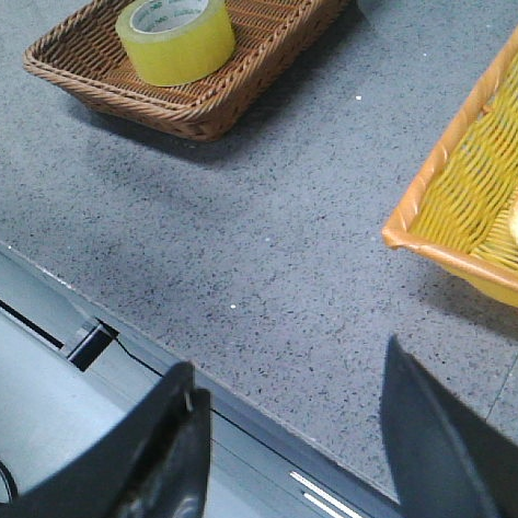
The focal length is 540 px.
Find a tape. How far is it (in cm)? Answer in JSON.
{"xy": [176, 41], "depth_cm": 50.8}
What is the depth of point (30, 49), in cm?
53.1
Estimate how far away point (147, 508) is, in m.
0.069
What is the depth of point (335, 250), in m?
0.397
